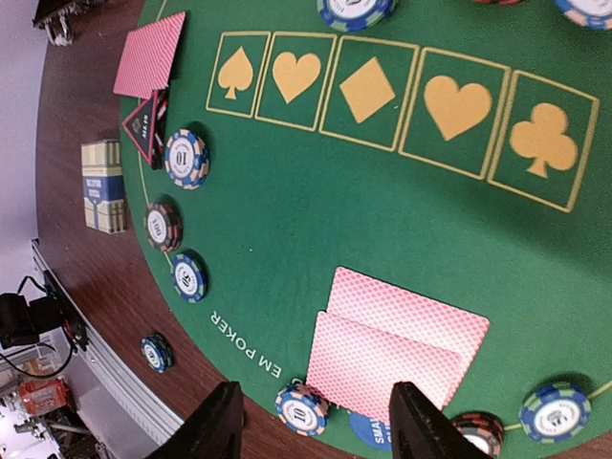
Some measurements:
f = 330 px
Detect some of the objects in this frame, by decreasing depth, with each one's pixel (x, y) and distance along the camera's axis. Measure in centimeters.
- blue poker chip: [155, 348], 28.3 cm
- blue and beige box: [103, 187], 26.7 cm
- blue poker chip: [188, 277], 23.6 cm
- red patterned playing card: [147, 58], 22.4 cm
- blue poker chip: [186, 157], 20.9 cm
- blue poker chip: [304, 412], 19.5 cm
- red patterned playing card: [356, 367], 18.2 cm
- blue poker chip: [376, 434], 18.2 cm
- red patterned playing card: [365, 300], 17.4 cm
- green poker mat: [456, 153], 13.8 cm
- blue poker chip: [556, 412], 11.9 cm

